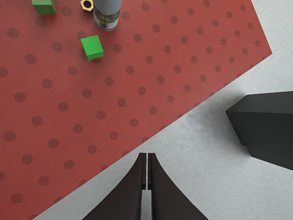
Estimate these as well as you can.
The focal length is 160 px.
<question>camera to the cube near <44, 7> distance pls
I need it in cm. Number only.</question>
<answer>31.3</answer>
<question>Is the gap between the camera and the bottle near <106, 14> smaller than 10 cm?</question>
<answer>No</answer>
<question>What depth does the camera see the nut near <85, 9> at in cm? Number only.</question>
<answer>34.6</answer>
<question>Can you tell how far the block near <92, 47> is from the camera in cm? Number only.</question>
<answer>33.1</answer>
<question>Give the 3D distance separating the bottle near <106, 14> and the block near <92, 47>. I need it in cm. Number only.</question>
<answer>7.0</answer>
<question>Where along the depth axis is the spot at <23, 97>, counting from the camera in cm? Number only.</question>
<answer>32.9</answer>
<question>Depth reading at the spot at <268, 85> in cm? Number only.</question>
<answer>150.9</answer>
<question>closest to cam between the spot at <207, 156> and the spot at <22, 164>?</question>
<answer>spot at <22, 164></answer>
